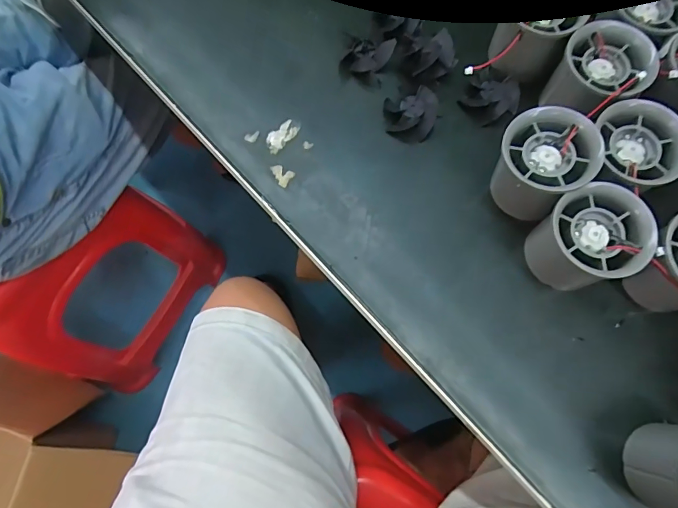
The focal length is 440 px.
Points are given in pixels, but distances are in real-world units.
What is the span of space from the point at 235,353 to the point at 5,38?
1.593 feet

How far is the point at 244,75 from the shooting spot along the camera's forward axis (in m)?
0.344

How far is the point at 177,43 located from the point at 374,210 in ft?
0.703

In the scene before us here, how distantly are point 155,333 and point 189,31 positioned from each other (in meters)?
0.675

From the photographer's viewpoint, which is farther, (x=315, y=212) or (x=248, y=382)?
(x=248, y=382)

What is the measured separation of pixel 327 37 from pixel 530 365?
28.6 centimetres

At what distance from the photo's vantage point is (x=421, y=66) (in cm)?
31.9

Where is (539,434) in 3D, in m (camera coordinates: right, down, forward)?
(0.123, 0.111, 0.269)

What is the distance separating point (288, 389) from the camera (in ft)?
1.520

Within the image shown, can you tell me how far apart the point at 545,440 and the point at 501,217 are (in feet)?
0.476

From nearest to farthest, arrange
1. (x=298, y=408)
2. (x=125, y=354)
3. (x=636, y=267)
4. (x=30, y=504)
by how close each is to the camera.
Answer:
(x=636, y=267), (x=298, y=408), (x=30, y=504), (x=125, y=354)

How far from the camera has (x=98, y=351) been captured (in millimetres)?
805

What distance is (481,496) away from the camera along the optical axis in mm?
433

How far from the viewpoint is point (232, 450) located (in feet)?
1.300

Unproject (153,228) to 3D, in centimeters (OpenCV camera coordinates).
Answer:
(-34.0, -4.7, 80.1)

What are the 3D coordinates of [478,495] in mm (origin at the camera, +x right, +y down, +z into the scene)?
(140, 241, 436)

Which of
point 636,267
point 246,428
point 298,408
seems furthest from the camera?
point 298,408

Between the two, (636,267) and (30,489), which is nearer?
(636,267)

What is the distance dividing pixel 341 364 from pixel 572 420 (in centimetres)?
77.9

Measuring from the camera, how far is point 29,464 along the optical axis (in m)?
0.683

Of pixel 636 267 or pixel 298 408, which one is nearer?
pixel 636 267

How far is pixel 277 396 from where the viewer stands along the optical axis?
17.76 inches

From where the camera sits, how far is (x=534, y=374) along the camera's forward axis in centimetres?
27.8
